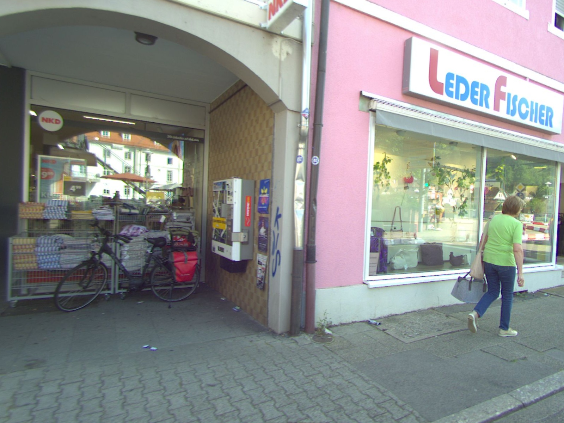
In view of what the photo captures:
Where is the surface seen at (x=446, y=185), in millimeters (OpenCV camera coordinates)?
(3147, -484, 6471)

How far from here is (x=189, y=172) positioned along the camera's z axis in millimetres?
7667

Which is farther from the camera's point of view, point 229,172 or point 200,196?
point 200,196

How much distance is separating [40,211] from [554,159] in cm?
905

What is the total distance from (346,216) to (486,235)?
65.3 inches

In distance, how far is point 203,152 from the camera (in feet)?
21.5

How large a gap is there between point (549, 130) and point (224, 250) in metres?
6.49

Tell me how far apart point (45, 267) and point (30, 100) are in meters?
2.41

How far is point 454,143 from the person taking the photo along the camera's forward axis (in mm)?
5566

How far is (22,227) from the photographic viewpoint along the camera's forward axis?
5.42 meters

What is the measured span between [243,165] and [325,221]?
143 centimetres

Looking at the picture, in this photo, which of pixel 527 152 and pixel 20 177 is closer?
pixel 20 177

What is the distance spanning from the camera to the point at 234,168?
16.8 ft

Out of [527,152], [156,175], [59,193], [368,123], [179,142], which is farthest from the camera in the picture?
[156,175]

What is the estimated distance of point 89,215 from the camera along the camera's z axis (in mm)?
5478

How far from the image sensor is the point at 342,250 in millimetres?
4351

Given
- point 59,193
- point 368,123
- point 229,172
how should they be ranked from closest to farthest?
point 368,123, point 229,172, point 59,193

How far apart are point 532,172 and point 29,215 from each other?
424 inches

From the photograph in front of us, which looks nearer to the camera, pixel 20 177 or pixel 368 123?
pixel 368 123

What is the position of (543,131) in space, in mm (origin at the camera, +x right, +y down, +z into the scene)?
(5002, -1479, 6382)

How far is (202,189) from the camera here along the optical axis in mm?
6542

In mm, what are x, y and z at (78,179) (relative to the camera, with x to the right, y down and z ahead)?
(-3222, -483, 5704)

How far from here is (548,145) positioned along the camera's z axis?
630 centimetres
